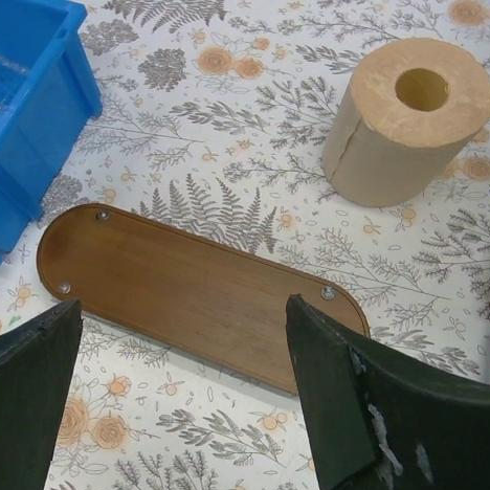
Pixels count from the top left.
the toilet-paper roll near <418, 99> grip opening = 10.2cm
